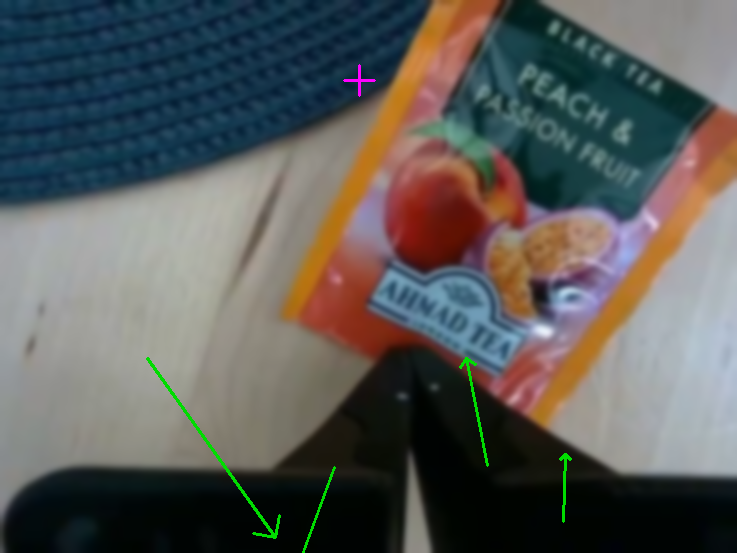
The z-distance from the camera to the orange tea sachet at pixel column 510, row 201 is 10 cm.
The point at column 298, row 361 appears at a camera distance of 10 cm.
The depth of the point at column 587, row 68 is 10 cm.
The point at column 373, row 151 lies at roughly 10 cm from the camera.
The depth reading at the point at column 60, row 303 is 10 cm.
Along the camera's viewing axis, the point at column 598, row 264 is 10 cm out.
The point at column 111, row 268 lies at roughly 10 cm from the camera.
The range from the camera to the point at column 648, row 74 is 10 cm.
